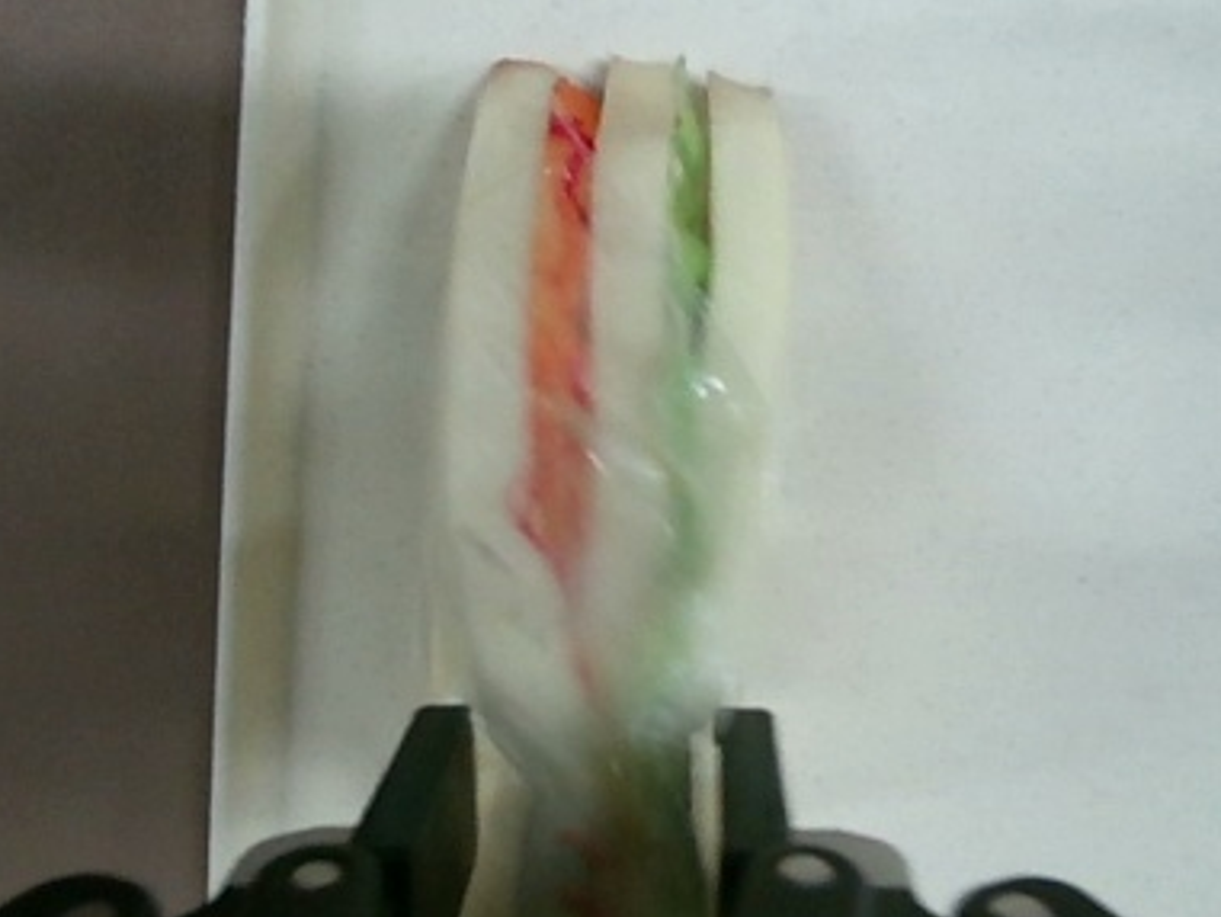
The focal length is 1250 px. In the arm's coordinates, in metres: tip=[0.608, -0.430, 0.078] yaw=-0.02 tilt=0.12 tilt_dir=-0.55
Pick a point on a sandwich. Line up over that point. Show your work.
Sandwich: pixel (620, 325)
Where the gripper would land: (599, 770)
Offset right in the picture ≈ 0.005 m
Offset up in the picture ≈ 0.059 m
Picture right, in the arm's axes = (cos(yaw), sin(yaw)) = (cos(-0.02), sin(-0.02)) = (1.000, -0.020)
Picture up, in the arm's axes = (-sin(yaw), cos(yaw)) = (0.020, 1.000)
Move = offset right × picture right + offset up × picture up = 0.005 × (1.000, -0.020) + 0.059 × (0.020, 1.000) = (0.006, 0.059) m
Target = tip + move = (0.608, -0.430) + (0.006, 0.059) = (0.614, -0.371) m
Length of the move = √(0.006² + 0.059²) = 0.059 m
Already lined up (within 0.02 m)? 0.059 ≥ 0.02, so no
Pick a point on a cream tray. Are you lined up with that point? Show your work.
Cream tray: pixel (1196, 229)
Where the gripper would land: (599, 770)
Offset right in the picture ≈ 0.119 m
Offset up in the picture ≈ 0.060 m
Picture right, in the arm's axes = (cos(yaw), sin(yaw)) = (cos(-0.02), sin(-0.02)) = (1.000, -0.020)
Picture up, in the arm's axes = (-sin(yaw), cos(yaw)) = (0.020, 1.000)
Move = offset right × picture right + offset up × picture up = 0.119 × (1.000, -0.020) + 0.060 × (0.020, 1.000) = (0.120, 0.058) m
Target = tip + move = (0.608, -0.430) + (0.120, 0.058) = (0.728, -0.372) m
Length of the move = √(0.120² + 0.058²) = 0.133 m
Lined up (within 0.02 m)? 0.133 ≥ 0.02, so no
